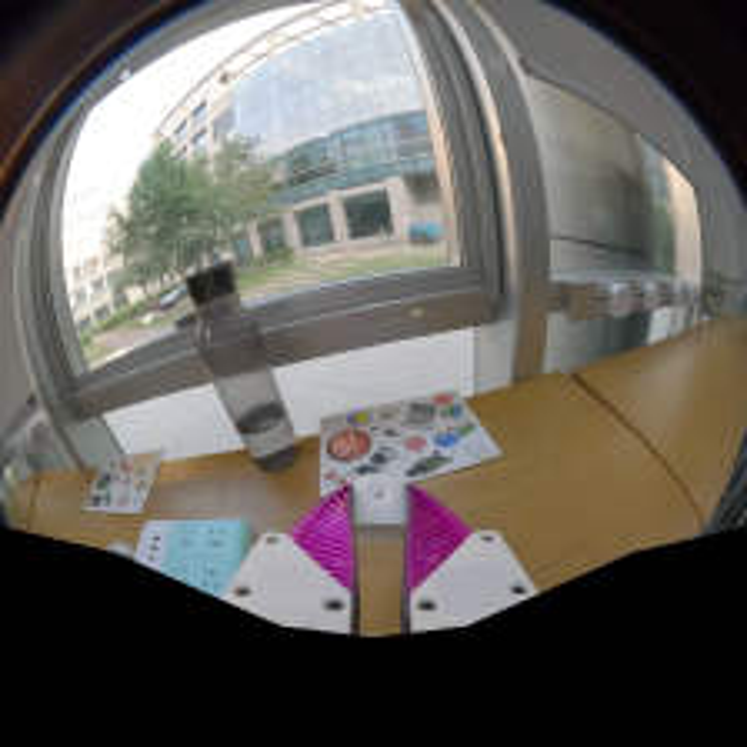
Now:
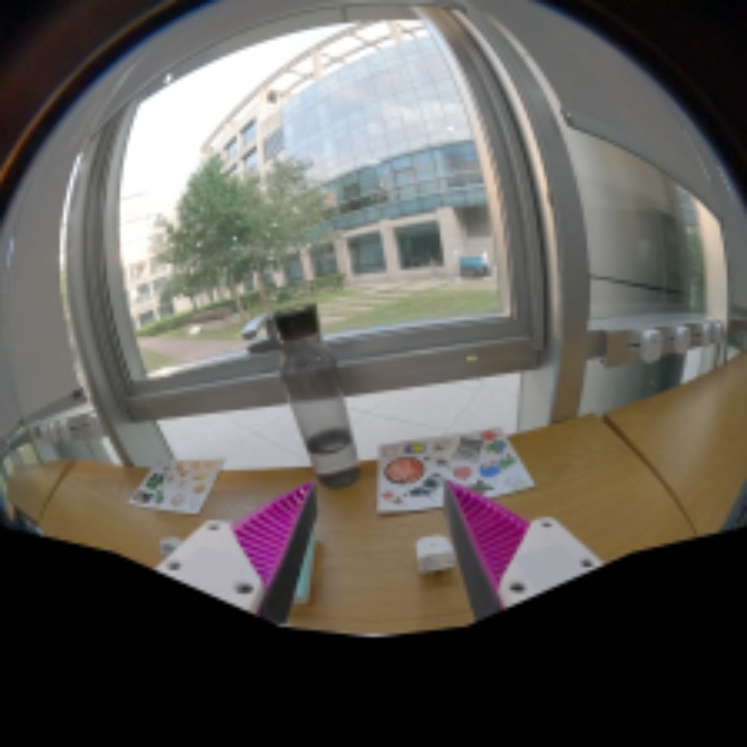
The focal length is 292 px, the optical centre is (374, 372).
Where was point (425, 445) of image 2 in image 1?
[371, 414]
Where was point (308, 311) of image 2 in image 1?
[222, 269]
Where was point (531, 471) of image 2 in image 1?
[496, 438]
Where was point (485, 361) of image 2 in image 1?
[433, 316]
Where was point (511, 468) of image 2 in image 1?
[472, 435]
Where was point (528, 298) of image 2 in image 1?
[480, 246]
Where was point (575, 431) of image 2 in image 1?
[541, 391]
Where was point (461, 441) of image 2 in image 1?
[412, 408]
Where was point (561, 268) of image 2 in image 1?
[517, 212]
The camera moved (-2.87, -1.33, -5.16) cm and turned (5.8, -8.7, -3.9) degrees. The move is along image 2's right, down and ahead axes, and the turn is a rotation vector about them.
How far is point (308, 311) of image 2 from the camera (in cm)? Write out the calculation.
Same point in image 1: (222, 269)
Lens distortion: too large to triangulate
Depth by eye ~ 32.8 cm
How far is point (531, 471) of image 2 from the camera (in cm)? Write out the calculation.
Same point in image 1: (496, 438)
Lens distortion: too large to triangulate
Depth by eye ~ 35.5 cm
